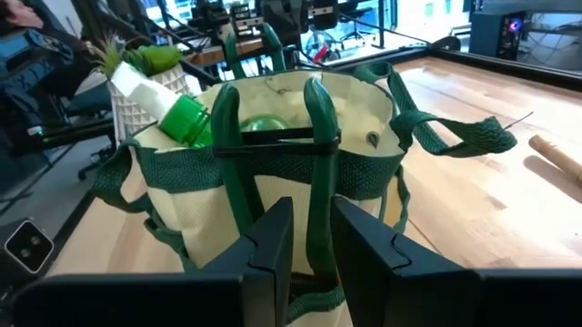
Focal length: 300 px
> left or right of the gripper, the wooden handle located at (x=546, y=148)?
Right.
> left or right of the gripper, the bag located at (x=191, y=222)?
Left.
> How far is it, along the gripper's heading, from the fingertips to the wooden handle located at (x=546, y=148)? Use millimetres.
196 millimetres.
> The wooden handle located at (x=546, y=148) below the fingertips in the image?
No.
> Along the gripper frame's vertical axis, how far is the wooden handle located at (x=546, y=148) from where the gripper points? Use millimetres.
Down 38 millimetres.
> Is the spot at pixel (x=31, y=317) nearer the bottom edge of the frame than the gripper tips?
Yes.
